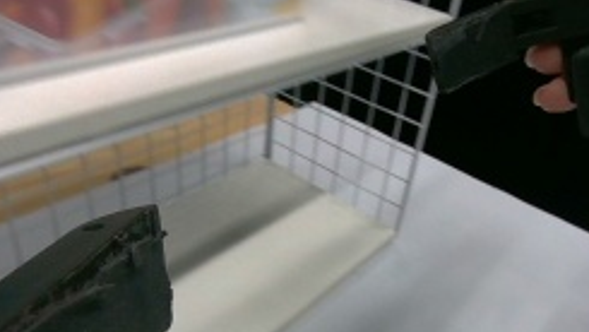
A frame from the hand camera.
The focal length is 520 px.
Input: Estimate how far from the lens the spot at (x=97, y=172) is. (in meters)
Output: 0.473 m
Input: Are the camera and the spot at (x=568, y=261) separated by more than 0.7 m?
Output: no
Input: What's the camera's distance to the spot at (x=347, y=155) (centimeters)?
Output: 56.4 cm
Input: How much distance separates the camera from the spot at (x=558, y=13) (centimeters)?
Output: 20.2 cm
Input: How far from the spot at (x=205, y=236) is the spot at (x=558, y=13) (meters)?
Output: 0.297 m
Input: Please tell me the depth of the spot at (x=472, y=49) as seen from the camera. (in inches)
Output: 8.3 in
